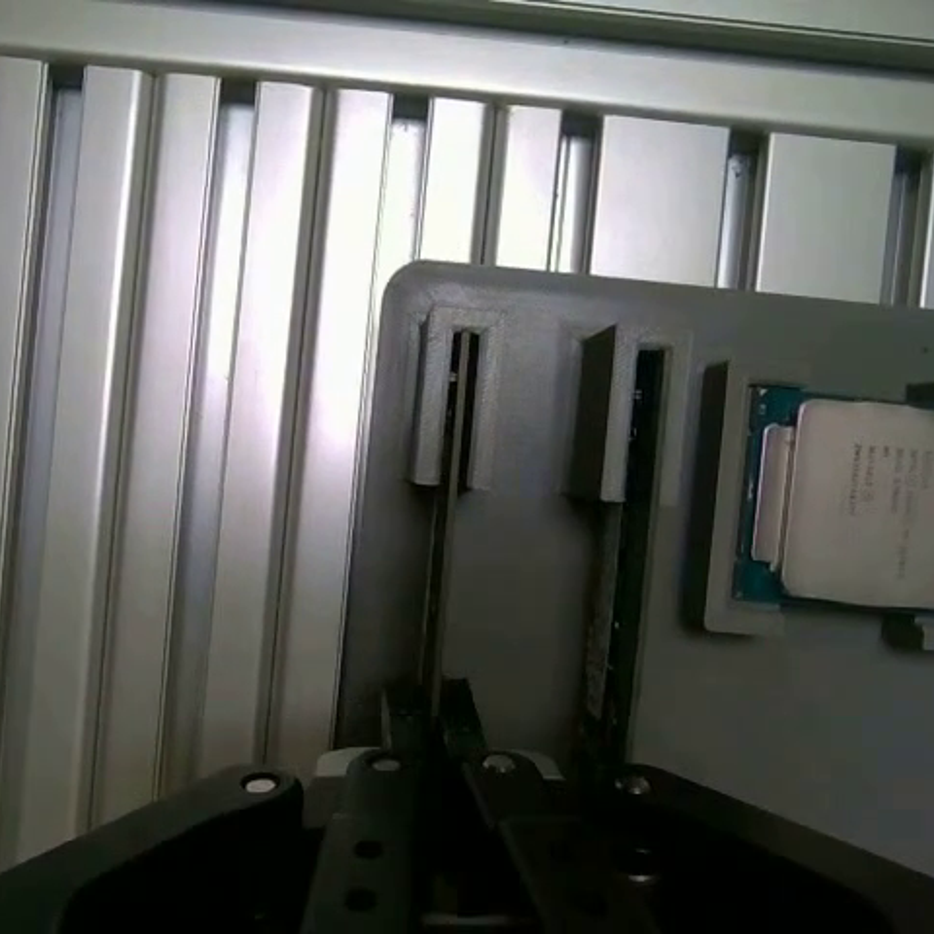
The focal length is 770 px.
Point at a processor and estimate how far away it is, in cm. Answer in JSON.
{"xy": [861, 504], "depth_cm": 15.7}
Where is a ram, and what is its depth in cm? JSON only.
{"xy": [438, 565], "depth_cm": 15.9}
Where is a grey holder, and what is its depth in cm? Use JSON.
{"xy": [520, 586], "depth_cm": 17.0}
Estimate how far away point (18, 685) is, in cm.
17.8
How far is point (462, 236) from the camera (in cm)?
17.6
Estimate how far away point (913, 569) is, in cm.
15.8
